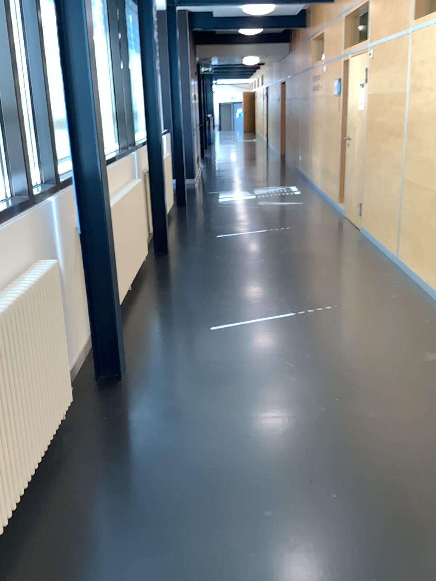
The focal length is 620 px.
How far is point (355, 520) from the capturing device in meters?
2.32

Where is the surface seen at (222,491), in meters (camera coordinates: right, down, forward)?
(0.02, 0.83, 2.54)

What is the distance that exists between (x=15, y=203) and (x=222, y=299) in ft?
8.00

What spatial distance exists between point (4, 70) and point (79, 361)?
156 cm

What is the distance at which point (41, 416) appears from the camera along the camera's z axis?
2.64 metres

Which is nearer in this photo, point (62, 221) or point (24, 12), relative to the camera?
point (24, 12)

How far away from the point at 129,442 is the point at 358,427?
111 centimetres

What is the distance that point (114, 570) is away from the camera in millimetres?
2122

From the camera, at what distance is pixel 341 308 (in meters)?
4.67

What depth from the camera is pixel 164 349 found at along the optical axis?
159 inches

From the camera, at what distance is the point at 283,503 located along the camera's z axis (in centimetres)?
245

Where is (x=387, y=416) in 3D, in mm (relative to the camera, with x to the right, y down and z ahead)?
(855, 634, 3101)

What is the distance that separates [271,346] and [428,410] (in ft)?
3.88

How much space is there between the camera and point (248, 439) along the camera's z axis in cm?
293

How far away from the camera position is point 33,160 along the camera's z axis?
3021mm

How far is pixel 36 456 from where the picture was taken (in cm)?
259

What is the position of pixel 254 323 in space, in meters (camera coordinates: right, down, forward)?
(0.26, 0.24, 4.45)

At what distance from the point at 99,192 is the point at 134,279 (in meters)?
1.60

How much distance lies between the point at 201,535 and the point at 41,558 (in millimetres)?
572
